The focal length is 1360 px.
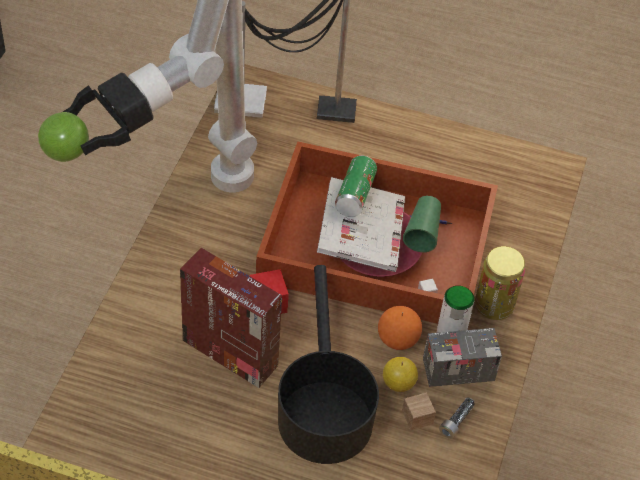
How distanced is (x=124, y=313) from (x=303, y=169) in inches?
19.04

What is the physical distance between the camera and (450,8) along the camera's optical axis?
13.429 ft

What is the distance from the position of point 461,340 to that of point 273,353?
0.33 meters

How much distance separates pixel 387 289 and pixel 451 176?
303 mm

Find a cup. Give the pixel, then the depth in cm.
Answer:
[423, 225], 252.4 cm

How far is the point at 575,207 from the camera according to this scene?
3.62 metres

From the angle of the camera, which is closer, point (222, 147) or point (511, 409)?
point (511, 409)

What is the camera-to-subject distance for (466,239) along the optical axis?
262.7 centimetres

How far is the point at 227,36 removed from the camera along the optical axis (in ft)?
7.75

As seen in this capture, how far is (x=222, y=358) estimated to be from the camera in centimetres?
239.8

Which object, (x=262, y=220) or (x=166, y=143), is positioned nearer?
(x=262, y=220)

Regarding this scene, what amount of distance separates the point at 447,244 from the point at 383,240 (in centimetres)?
15.5

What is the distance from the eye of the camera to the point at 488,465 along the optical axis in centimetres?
231.9

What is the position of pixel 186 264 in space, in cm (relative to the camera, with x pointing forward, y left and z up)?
(228.6, 22.5, -4.1)

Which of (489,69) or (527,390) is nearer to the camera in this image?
(527,390)

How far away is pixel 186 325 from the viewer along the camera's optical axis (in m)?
2.40

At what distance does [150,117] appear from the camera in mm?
2295

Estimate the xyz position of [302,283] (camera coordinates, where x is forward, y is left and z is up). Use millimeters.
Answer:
(2508, 32, -80)

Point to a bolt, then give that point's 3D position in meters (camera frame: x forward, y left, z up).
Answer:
[456, 419], at (2.345, -0.236, -0.310)
